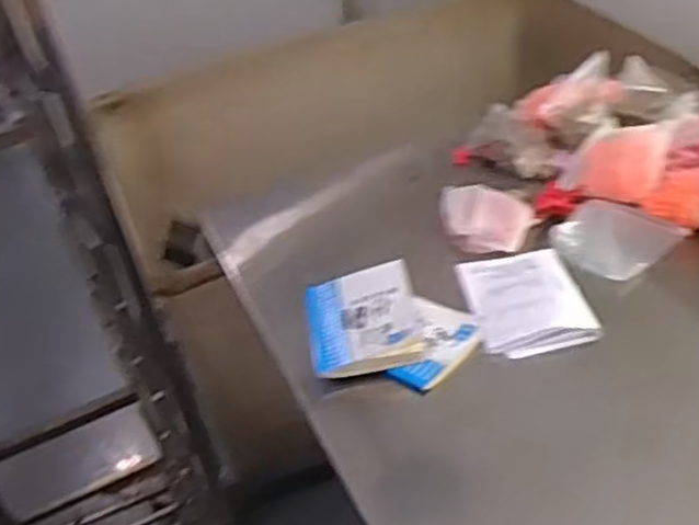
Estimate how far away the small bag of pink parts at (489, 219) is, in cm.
114.0
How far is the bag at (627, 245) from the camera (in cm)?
110.6
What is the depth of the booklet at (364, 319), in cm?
101.5
